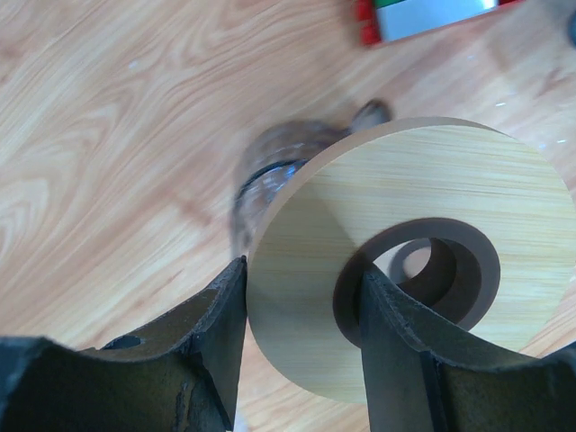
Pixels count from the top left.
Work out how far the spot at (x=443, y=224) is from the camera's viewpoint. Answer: I'd estimate 12.3 cm.
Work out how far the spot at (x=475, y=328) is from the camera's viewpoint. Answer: I'd estimate 14.5 cm.
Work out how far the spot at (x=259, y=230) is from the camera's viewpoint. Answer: I'd estimate 12.7 cm.
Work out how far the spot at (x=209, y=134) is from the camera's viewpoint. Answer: I'd estimate 30.2 cm.
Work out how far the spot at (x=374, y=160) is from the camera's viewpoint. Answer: I'd estimate 11.2 cm.
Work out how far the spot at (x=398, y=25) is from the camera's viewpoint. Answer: I'd estimate 22.4 cm.
